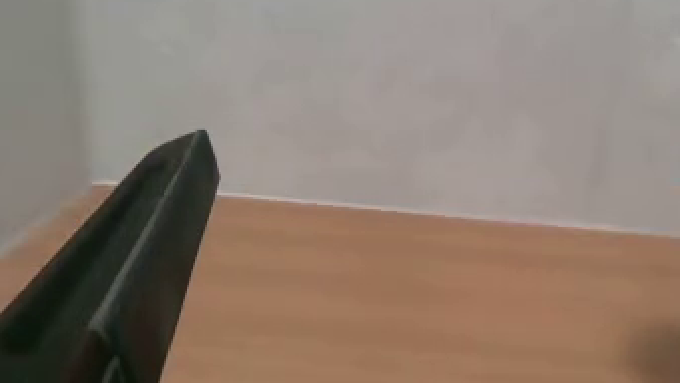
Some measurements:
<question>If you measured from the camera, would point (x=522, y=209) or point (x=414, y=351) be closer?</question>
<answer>point (x=414, y=351)</answer>
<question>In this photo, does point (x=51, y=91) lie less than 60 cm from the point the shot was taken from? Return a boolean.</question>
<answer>false</answer>
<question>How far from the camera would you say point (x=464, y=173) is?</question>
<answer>roughly 98.7 cm</answer>
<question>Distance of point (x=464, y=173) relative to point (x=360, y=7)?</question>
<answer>roughly 29.4 cm</answer>
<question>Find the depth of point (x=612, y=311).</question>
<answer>roughly 74.2 cm</answer>
